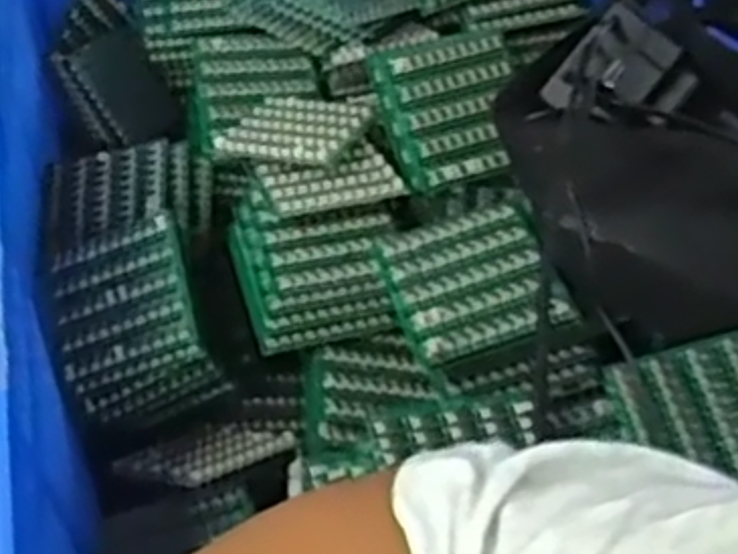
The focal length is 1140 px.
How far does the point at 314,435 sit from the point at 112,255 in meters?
0.155

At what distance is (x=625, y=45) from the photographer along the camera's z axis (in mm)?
592

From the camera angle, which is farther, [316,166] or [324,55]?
[324,55]

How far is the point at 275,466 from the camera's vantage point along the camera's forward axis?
638 mm

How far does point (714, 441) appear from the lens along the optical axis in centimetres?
54.1

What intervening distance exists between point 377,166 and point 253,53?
0.513 feet

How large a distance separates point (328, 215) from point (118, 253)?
124 mm

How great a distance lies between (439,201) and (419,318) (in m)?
0.158

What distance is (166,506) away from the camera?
61.0 cm

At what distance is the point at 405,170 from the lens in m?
0.698

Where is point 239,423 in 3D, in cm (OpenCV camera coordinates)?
(-7.8, 8.6, 69.0)

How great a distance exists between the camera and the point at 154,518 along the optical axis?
60.6cm

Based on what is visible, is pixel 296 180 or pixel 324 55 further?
pixel 324 55

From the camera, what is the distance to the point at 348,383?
0.656 m

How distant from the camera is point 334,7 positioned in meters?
0.753

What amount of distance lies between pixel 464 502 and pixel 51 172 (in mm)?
475

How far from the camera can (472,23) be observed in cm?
75.4

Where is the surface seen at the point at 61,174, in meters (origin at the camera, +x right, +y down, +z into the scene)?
(-0.203, -0.068, 0.741)

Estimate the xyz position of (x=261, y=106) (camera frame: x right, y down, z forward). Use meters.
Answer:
(-0.070, -0.112, 0.738)

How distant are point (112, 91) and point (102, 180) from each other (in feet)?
0.548
